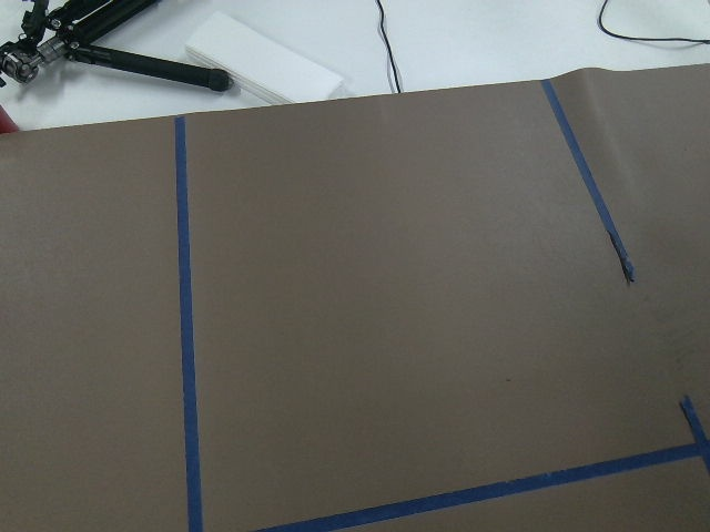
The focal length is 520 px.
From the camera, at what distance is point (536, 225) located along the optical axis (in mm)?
497

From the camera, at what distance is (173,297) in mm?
449

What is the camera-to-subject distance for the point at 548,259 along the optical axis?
482 mm

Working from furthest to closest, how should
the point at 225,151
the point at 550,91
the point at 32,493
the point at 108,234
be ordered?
the point at 550,91 → the point at 225,151 → the point at 108,234 → the point at 32,493

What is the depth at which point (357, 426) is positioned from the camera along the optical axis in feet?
1.346

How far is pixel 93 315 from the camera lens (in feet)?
1.439

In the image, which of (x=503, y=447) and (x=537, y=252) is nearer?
(x=503, y=447)

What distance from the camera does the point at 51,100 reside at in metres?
0.659

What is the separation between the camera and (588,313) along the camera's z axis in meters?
0.461

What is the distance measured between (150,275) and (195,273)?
0.039 meters

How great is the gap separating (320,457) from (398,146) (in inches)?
12.16

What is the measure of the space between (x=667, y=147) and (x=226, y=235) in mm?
464

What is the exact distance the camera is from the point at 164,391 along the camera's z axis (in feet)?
1.361

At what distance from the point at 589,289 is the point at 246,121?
1.226ft

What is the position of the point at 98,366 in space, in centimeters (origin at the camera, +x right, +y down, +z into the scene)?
(-21.0, 8.0, 42.1)

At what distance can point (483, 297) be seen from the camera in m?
0.462

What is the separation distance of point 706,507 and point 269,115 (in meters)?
0.519

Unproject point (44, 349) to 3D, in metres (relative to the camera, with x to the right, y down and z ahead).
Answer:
(-0.256, 0.067, 0.424)

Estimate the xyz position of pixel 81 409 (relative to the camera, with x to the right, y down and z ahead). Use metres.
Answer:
(-0.216, 0.111, 0.406)

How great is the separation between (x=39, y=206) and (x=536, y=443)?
48.6 centimetres

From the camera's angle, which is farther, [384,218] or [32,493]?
[384,218]

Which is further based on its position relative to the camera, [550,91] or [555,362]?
[550,91]

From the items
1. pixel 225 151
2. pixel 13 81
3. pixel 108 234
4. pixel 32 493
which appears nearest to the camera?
pixel 32 493
